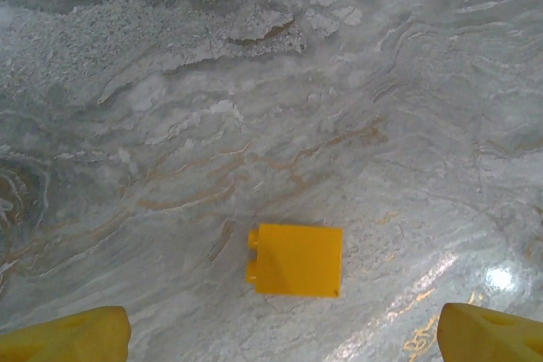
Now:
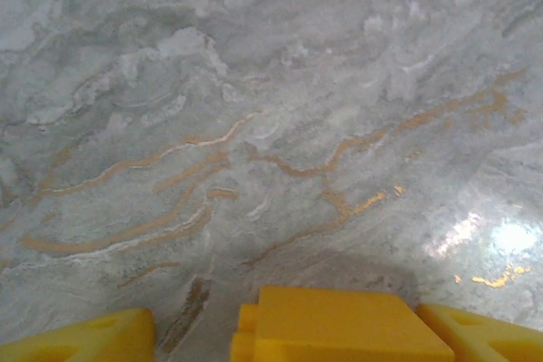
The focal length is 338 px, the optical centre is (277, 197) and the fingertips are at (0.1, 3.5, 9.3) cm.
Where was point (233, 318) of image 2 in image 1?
[246, 240]
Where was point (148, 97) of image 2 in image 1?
[205, 131]
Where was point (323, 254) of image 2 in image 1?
[292, 207]
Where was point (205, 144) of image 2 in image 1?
[232, 153]
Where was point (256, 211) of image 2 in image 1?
[257, 186]
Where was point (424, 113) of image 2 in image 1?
[338, 137]
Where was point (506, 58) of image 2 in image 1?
[376, 111]
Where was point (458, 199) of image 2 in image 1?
[358, 179]
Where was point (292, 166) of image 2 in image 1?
[275, 163]
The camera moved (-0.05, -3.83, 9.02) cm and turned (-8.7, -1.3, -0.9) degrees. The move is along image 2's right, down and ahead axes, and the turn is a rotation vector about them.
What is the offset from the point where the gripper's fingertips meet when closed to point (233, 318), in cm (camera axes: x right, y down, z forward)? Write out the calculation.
Same point in image 1: (246, 240)
Lens distortion: small
Without the rotation = (246, 240) rotated by (8.7, 1.3, 0.9) degrees = (254, 188)
Shift in y = 188 − 318 = -130 px
Pixels from centre = 188 − 197 = -9 px
Depth = (focal length × move down − pixels from centre × move ahead) ÷ shift = (338 × (-3.83) − (-9) × 9.02) ÷ (-130) = (-1294.54 − (-81.18)) ÷ (-130) = -1213.36 ÷ (-130) = 9.3 cm
Right of the camera = (x − centre x) × depth ÷ focal length = (233 − 277) × 9.3 ÷ 338 = -1.2 cm
Down from the camera = (y − centre y) × depth ÷ focal length = (318 − 197) × 9.3 ÷ 338 = 3.3 cm
From the fingertips = (right, down, depth) − fingertips = (-1.2, 3.3, 9.3) − (0.1, 3.5, 9.3) = (-1.3, -0.2, 0.0) cm
Would closing now pinch that exact spot? yes
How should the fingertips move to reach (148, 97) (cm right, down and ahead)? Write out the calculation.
Same point in image 1: (205, 131)
Lens distortion: small
Without the rotation = (205, 131) rotated by (8.7, 1.3, 0.9) degrees = (212, 75)
Shift in x = 212 − 148 = 64 px
Pixels from centre = 212 − 277 = -65 px
Depth = (focal length × move right − pixels from centre × move ahead) ÷ shift = (338 × (-0.05) − (-65) × 9.02) ÷ 64 = (-16.9 − (-586.3)) ÷ 64 = 569.4 ÷ 64 = 8.9 cm
Right of the camera = (x − centre x) × depth ÷ focal length = (148 − 277) × 8.9 ÷ 338 = -3.4 cm
Down from the camera = (y − centre y) × depth ÷ focal length = (97 − 197) × 8.9 ÷ 338 = -2.6 cm
From the fingertips = (right, down, depth) − fingertips = (-3.4, -2.6, 8.9) − (0.1, 3.5, 9.3) = (-3.5, -6.1, -0.4) cm
Would closing now pinch that exact spot? no
